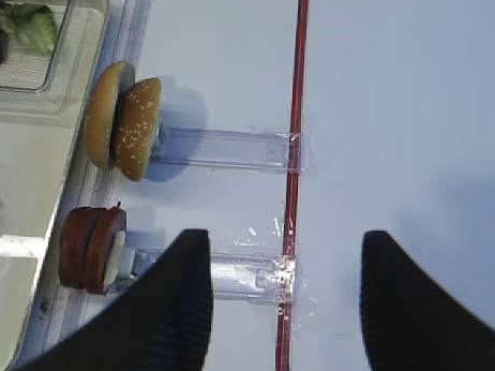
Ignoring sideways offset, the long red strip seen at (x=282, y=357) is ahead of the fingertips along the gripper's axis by 0.215 m.
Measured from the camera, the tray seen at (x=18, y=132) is 0.478 m away.
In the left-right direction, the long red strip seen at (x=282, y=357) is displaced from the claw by 0.002 m left.
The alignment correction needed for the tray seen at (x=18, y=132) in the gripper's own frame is 0.241 m left and 0.107 m down.
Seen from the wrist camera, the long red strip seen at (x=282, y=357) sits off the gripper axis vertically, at 0.243 m down.
